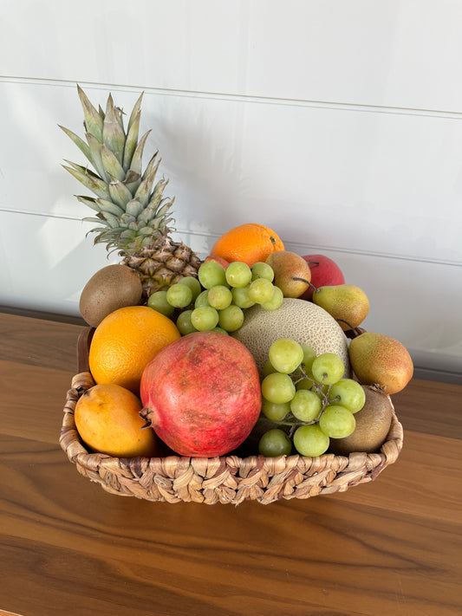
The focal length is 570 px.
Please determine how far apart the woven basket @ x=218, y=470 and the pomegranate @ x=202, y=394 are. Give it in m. 0.075 m.
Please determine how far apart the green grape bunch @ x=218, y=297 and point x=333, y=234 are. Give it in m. 0.321 m.
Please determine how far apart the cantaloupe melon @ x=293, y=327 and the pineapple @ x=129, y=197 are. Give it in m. 0.308 m.
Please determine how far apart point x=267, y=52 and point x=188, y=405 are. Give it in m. 0.494 m.
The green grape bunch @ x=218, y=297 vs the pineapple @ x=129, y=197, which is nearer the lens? The green grape bunch.
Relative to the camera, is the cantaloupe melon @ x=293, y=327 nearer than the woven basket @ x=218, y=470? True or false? False.
